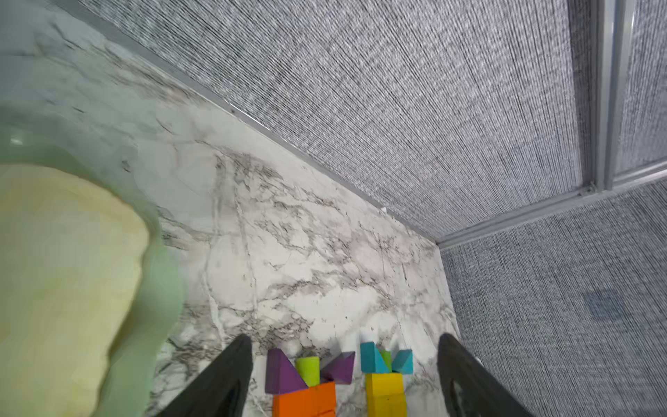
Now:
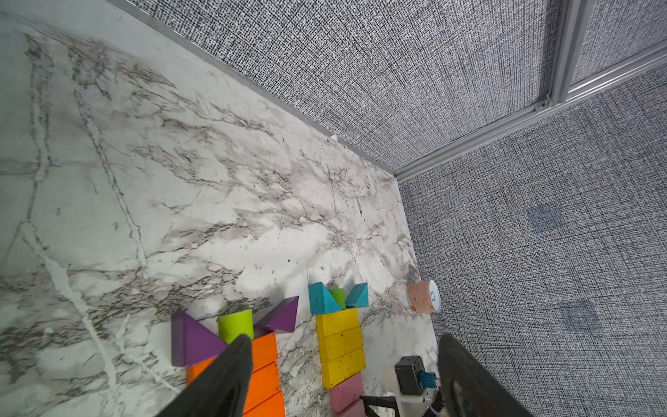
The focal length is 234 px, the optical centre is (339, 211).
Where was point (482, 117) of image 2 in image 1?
[524, 198]
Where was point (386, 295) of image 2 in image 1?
[429, 366]
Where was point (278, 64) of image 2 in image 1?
[348, 157]
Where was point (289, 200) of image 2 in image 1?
[348, 264]
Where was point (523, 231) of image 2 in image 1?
[580, 317]
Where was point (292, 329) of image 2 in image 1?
[349, 382]
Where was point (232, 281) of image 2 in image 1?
[306, 330]
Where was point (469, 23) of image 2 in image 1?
[506, 130]
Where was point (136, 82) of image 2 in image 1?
[262, 178]
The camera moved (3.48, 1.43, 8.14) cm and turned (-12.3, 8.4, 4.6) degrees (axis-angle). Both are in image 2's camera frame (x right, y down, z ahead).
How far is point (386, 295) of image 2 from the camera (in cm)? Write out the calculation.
In image 1: (429, 366)
Lens distortion: small, but non-square pixels can throw off triangulation
Depth by eye ≈ 52.8 cm
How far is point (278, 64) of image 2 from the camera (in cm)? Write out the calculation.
In image 1: (348, 157)
Lens distortion: small, but non-square pixels can throw off triangulation
Depth by eye ≈ 39.2 cm
